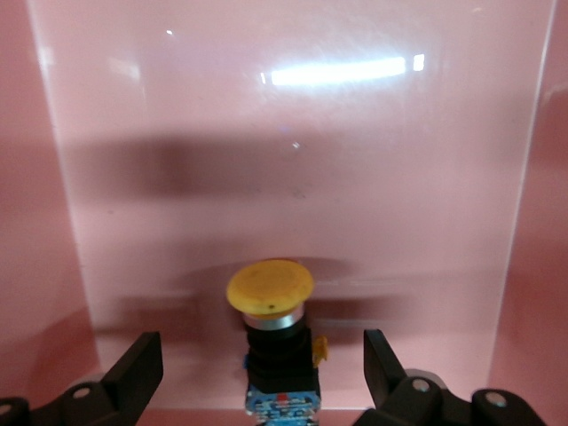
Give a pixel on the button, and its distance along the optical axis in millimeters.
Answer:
(271, 343), 155 millimeters

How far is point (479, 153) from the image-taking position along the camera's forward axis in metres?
0.154

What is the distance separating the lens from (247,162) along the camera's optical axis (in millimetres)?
159

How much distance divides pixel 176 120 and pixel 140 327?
11.3 cm

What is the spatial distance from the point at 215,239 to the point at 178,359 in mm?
76

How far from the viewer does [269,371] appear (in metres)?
0.160

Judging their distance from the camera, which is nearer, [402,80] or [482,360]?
[402,80]

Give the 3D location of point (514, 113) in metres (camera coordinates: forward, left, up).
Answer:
(0.149, -0.100, 0.044)

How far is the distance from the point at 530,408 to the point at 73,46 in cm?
21.0

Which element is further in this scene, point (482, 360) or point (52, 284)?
point (482, 360)

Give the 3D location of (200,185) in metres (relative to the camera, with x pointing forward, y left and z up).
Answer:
(0.163, 0.041, 0.014)

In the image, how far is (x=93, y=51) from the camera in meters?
0.147

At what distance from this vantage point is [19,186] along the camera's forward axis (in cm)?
14.4

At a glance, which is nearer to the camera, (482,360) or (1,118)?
(1,118)

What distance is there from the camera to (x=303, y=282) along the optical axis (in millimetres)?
152

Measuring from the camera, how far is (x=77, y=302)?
0.584ft

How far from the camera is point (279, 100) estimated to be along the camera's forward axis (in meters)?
0.151

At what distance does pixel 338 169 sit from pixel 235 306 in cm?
7.7
